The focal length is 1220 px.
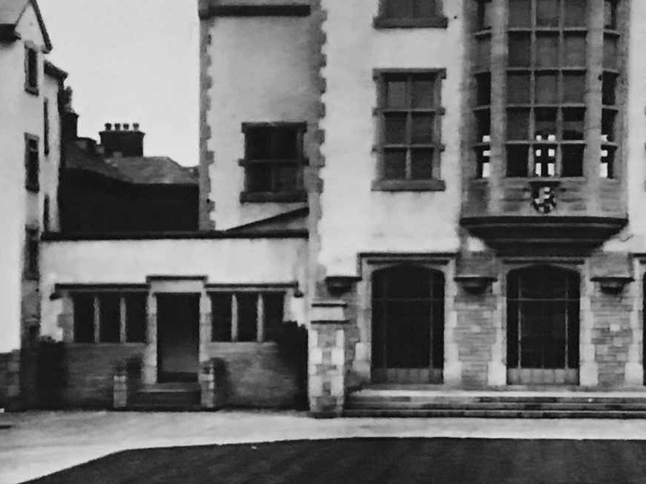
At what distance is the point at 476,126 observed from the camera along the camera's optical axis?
3138 centimetres

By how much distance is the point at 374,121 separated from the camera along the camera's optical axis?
32022 millimetres

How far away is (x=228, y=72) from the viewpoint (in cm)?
3762

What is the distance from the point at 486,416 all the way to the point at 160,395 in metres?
9.31

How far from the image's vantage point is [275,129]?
37265 millimetres

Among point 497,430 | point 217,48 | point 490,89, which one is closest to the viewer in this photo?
point 497,430

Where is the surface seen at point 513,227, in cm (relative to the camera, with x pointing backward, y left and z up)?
(-3066, -484, 37)

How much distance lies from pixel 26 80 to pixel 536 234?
15249 millimetres

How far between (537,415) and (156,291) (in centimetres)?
1123

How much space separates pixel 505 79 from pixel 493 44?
948 mm

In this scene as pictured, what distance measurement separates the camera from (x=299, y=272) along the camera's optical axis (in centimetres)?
3341

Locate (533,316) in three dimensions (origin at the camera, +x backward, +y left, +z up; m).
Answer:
(-31.41, -5.47, -1.92)

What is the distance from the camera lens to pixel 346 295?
105ft

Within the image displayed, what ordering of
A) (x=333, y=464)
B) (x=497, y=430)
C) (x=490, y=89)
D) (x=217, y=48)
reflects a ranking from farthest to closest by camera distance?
1. (x=217, y=48)
2. (x=490, y=89)
3. (x=497, y=430)
4. (x=333, y=464)

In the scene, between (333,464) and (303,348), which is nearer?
(333,464)

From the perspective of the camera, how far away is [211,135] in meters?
37.7

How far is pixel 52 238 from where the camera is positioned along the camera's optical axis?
34986 mm

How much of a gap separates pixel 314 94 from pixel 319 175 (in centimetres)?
218

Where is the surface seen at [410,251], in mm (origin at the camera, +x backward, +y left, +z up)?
(-31727, -2286, -234)

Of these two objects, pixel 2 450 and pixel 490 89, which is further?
pixel 490 89

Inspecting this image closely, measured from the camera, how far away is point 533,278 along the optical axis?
103 feet

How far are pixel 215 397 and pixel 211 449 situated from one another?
9.62m

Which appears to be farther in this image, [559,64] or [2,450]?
[559,64]
